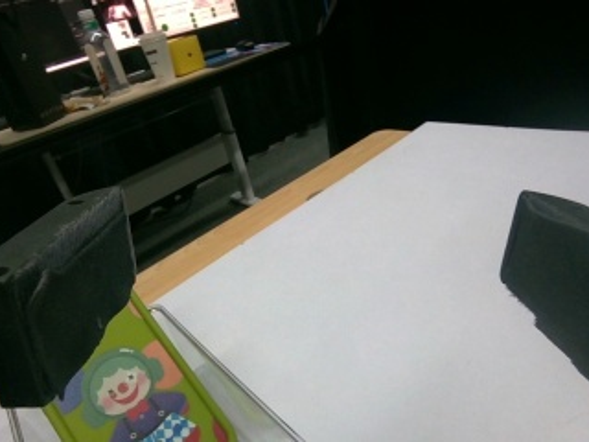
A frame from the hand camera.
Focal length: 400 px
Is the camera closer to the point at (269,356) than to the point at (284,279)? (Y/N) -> Y
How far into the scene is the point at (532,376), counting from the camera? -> 9.8 inches
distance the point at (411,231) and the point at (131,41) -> 57.5 inches
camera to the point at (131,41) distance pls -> 58.1 inches
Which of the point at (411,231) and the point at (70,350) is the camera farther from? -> the point at (411,231)
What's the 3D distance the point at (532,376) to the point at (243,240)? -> 13.3 inches
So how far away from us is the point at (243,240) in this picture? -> 19.7 inches
